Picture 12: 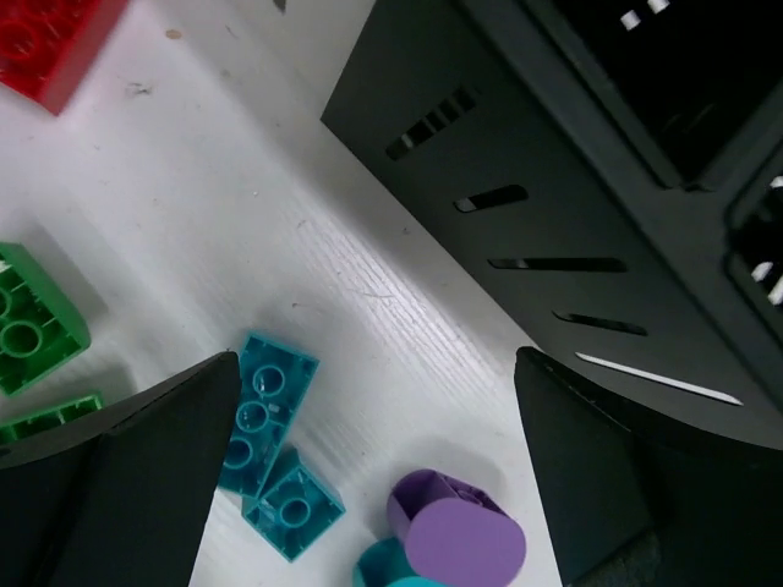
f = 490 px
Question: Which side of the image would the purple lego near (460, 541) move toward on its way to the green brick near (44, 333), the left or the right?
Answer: left

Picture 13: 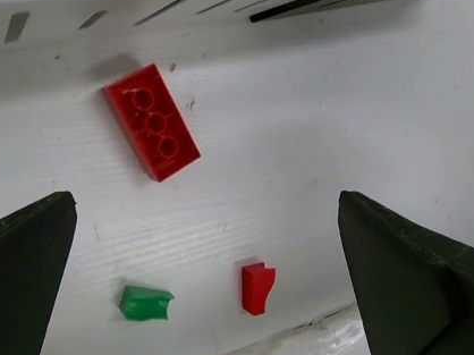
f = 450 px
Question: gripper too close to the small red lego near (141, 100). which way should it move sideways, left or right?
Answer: right

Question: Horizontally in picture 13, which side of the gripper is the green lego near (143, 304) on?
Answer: left

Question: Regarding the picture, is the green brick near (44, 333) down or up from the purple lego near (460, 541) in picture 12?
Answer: up

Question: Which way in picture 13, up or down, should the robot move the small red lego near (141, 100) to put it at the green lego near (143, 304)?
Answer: down

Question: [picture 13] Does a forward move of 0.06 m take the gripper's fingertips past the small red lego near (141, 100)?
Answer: no

